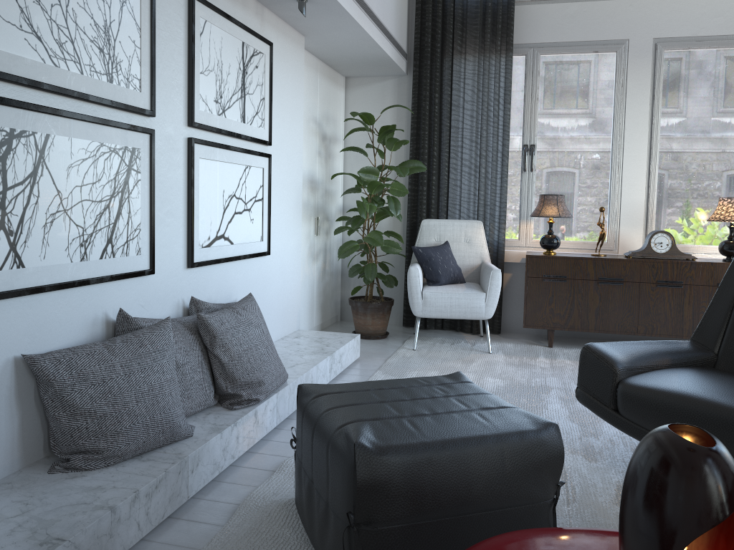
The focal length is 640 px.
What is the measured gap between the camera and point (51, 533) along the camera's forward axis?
1422 millimetres

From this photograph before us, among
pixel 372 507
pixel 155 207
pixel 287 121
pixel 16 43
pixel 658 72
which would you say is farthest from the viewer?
pixel 658 72

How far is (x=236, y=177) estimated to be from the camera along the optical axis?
2910mm

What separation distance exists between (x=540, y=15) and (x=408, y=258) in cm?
196

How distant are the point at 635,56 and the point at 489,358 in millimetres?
2328

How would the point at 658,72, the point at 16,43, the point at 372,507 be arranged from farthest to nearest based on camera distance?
the point at 658,72, the point at 16,43, the point at 372,507

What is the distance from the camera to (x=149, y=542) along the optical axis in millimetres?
1679

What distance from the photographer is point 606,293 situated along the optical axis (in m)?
4.02

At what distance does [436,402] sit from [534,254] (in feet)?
8.70

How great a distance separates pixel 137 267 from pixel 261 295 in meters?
1.10

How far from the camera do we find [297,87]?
3656 millimetres

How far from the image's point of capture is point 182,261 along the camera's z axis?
2.52 m

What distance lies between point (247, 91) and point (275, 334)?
131cm

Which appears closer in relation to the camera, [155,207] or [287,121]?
[155,207]

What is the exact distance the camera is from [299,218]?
3.76 metres

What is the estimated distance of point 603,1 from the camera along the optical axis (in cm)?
438

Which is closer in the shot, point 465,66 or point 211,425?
point 211,425

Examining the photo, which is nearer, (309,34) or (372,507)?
(372,507)

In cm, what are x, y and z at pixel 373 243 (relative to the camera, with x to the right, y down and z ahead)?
(4, -4, 398)

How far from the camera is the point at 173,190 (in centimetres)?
245

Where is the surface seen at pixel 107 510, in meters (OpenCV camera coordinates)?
(-0.63, 0.63, 1.53)

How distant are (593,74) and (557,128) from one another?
43 centimetres

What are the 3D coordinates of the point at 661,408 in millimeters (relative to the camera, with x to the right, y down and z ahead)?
(892, 481, 1921)
